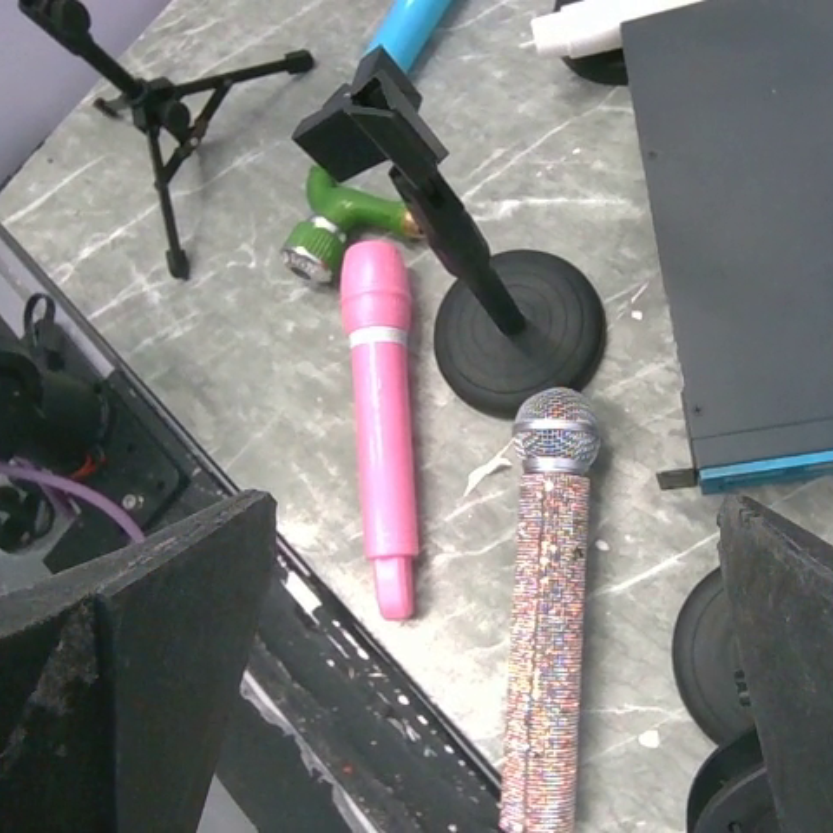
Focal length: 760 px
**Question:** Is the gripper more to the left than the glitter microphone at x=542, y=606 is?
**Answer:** Yes

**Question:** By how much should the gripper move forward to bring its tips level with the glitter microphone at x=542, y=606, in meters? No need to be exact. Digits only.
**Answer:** 0.10

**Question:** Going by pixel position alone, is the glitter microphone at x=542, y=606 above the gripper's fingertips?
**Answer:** No

